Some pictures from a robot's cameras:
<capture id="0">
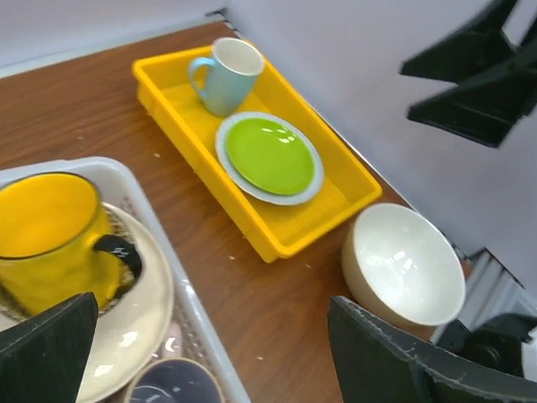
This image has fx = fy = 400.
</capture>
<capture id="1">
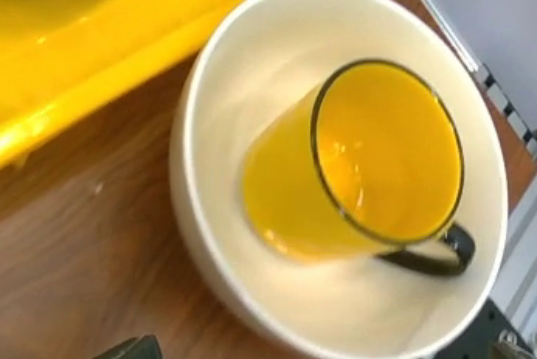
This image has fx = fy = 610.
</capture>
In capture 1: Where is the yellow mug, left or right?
Right
